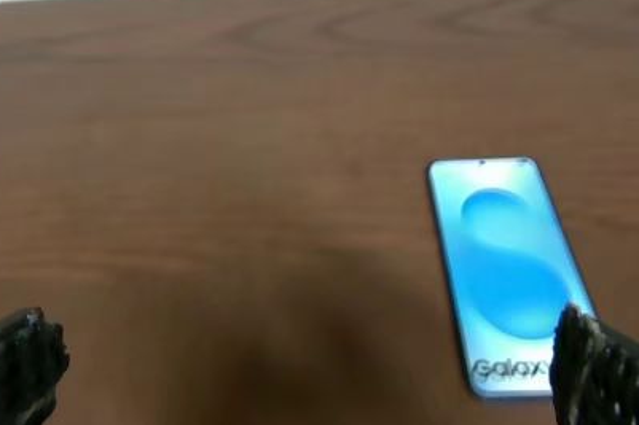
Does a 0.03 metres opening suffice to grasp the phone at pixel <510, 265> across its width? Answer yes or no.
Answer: no
